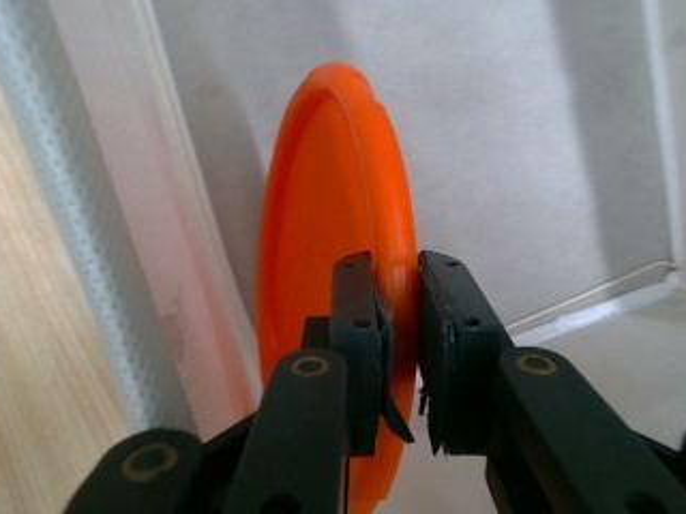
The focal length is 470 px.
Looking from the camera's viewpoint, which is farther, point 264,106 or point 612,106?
point 612,106

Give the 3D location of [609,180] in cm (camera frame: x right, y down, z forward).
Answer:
(16.2, -4.6, 27.6)

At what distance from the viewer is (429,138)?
25.3 cm

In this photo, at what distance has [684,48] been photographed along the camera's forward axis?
25.4cm

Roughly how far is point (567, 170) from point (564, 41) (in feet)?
0.24

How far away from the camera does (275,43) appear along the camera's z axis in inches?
9.07

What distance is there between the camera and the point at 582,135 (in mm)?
268

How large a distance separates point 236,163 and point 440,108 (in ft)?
0.37

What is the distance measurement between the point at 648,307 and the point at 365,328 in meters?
0.28

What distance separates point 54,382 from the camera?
0.24 meters

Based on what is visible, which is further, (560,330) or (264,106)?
(560,330)

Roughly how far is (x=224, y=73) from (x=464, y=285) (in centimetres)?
18.9

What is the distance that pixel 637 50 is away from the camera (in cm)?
26.5

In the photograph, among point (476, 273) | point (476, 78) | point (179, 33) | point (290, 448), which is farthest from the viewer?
point (476, 273)

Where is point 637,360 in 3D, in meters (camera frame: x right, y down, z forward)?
(0.161, 0.057, 0.248)

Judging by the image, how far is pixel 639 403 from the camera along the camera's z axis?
0.23 m

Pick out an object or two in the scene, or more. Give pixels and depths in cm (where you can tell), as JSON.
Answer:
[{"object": "orange plate", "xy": [333, 215]}, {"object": "white fabric bin", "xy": [590, 129], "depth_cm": 26.8}]

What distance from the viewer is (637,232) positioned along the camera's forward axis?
28.4 centimetres
